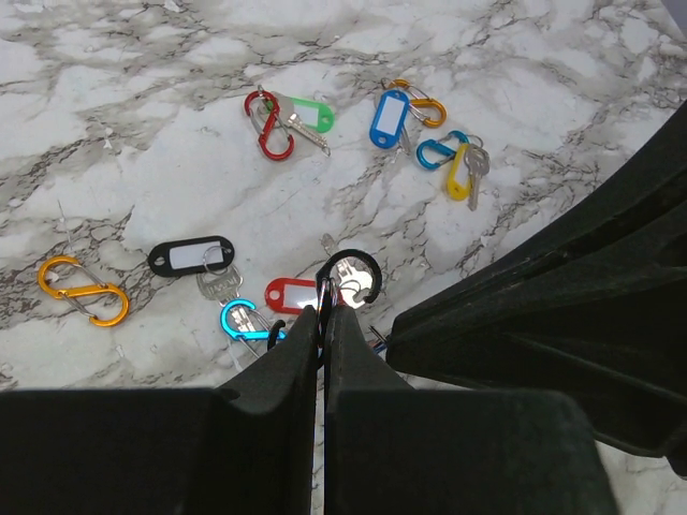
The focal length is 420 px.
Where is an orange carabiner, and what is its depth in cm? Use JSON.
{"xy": [99, 289], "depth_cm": 22.9}
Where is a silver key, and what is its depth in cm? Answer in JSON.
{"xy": [476, 158], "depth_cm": 32.7}
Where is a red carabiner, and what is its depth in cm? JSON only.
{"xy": [261, 93], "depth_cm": 28.7}
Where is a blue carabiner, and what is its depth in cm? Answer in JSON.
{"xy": [430, 144], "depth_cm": 31.6}
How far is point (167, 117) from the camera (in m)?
0.273
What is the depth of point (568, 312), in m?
0.109
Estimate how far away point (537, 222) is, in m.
0.331
